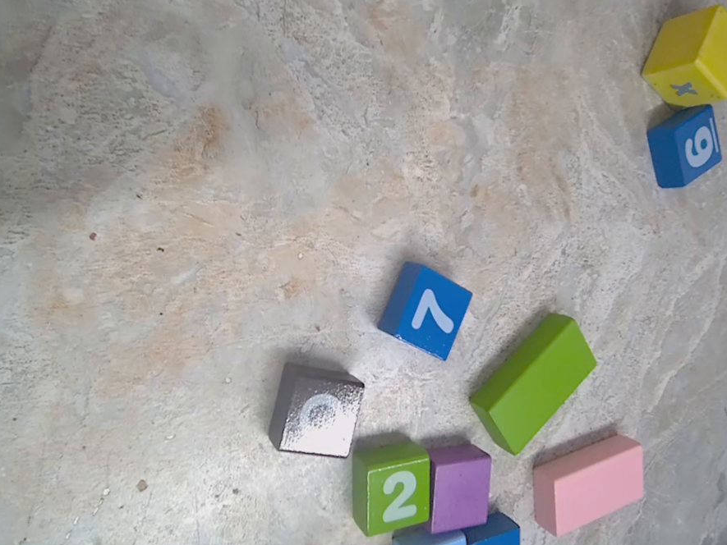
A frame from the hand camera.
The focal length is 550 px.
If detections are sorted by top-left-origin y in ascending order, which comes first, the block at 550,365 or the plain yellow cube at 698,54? The plain yellow cube.
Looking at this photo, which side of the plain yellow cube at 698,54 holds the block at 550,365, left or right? Left.
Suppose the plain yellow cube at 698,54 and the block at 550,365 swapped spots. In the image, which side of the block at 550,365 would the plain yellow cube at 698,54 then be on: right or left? Left.
